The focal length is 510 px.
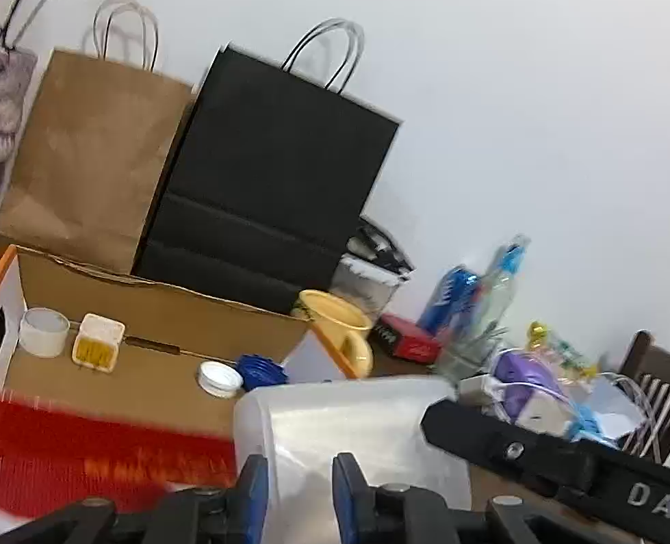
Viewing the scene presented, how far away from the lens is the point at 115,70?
592 mm

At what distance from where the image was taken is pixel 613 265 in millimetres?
1026

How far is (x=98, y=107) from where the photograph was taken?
23.44 inches

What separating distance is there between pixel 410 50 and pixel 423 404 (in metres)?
0.70

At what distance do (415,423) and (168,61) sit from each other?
25.60 inches

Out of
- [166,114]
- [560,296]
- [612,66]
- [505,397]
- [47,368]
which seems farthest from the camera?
[560,296]

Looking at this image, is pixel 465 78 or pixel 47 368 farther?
pixel 465 78

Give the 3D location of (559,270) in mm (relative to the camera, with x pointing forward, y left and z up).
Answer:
(982, -460, 14)

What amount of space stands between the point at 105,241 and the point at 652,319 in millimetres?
1239

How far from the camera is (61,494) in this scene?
0.24 metres

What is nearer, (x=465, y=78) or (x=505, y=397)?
(x=505, y=397)

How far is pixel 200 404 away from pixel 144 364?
0.234 ft

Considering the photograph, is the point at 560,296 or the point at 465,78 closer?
the point at 465,78

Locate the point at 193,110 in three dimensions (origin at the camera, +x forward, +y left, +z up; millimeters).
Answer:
(622, 178, 212)

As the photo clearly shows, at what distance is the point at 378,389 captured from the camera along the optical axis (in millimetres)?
175

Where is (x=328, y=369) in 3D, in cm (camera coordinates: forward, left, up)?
(51.0, 0.7, -9.8)

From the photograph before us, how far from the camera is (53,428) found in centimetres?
24.8

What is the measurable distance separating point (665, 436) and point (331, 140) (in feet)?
3.99

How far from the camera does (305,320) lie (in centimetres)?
56.1

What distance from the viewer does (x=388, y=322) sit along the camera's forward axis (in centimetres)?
82.7

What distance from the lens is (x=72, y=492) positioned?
246mm

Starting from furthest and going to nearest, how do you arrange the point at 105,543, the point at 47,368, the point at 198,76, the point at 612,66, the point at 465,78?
the point at 612,66 → the point at 465,78 → the point at 198,76 → the point at 47,368 → the point at 105,543

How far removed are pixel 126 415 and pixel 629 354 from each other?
3.521ft
